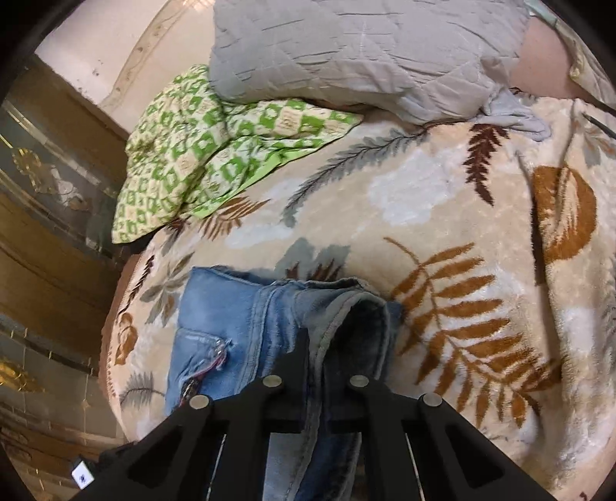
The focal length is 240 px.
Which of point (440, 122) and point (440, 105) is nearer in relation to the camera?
point (440, 105)

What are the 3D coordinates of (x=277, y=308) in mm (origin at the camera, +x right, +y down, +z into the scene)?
(-21, 22, 141)

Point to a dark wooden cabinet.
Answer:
[46, 231]

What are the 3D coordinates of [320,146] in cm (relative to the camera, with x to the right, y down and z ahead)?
(1.3, -18.8, 32.1)

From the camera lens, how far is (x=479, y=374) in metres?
0.119

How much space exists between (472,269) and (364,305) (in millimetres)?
107

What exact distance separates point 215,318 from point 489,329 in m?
0.209

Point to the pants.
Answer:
(239, 328)

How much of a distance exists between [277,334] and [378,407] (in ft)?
0.260

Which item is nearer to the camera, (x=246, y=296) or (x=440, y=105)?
(x=246, y=296)

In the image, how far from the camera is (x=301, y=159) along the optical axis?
33.5 centimetres

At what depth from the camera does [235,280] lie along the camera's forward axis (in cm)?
19.0

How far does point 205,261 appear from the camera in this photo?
1.098 feet

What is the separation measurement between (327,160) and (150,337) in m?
0.399

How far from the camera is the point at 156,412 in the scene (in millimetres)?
248

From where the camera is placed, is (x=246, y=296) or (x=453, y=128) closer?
(x=246, y=296)

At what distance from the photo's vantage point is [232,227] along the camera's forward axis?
1.103ft

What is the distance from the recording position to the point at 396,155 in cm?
24.2

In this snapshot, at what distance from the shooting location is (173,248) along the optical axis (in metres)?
0.416
